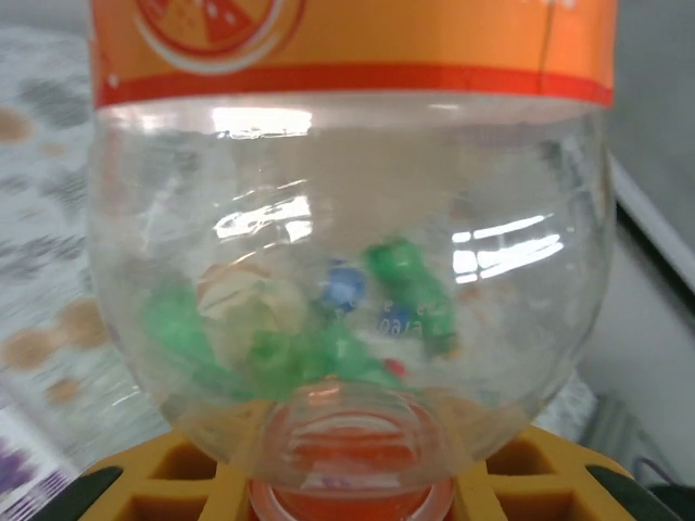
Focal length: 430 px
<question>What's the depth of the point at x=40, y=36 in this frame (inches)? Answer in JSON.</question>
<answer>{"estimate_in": 17.1}</answer>
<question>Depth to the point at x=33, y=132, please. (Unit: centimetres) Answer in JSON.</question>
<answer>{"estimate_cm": 37.2}</answer>
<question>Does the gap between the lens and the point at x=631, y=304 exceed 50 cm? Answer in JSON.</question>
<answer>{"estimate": true}</answer>
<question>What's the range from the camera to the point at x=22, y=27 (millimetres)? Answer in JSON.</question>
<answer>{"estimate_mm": 426}</answer>
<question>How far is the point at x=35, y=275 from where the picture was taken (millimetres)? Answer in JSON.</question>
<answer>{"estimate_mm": 314}</answer>
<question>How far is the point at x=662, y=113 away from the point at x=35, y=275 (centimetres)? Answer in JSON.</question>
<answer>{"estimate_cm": 81.6}</answer>
